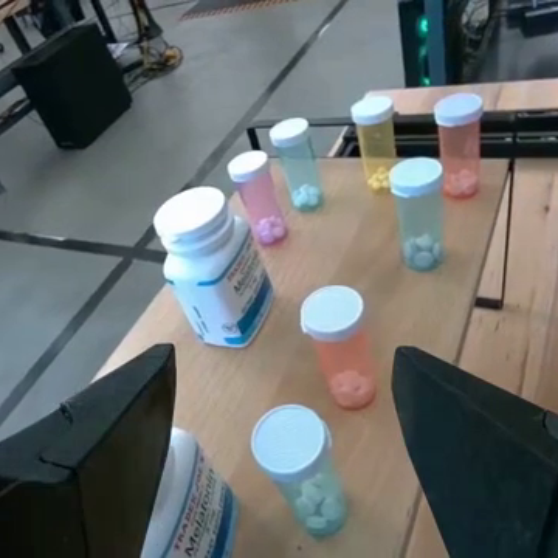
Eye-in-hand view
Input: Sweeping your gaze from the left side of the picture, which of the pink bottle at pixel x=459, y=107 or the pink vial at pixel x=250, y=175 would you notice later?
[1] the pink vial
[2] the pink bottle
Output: [2] the pink bottle
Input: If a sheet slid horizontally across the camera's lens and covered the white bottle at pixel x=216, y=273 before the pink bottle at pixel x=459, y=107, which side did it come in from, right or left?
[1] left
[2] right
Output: [1] left
